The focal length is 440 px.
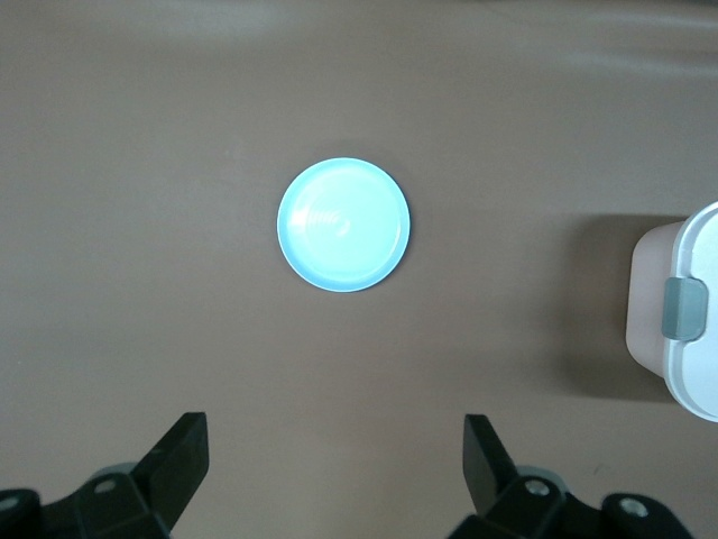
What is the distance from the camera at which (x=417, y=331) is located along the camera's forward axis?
0.623m

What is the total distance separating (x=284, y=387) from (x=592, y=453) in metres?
0.453

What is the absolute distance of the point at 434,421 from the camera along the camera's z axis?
0.628 m

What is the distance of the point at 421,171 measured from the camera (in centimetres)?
61.0

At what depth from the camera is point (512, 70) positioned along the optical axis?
594 millimetres

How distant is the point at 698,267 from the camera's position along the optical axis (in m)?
0.444

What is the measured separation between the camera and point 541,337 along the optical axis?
611mm

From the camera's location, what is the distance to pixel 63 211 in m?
0.648

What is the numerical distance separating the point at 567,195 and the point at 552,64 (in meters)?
0.180

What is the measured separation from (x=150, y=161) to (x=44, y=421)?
1.429 feet

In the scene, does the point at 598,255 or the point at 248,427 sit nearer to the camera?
the point at 598,255

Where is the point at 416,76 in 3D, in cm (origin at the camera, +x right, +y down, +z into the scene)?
(7.6, -27.5, 60.4)

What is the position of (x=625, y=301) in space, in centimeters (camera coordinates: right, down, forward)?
(36.6, 3.8, 60.1)

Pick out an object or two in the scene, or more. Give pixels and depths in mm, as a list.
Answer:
- round light-blue plate (343, 224): 618 mm
- brown table (135, 281): 646 mm

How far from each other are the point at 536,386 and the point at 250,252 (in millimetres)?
453

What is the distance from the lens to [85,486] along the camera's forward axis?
0.106 meters
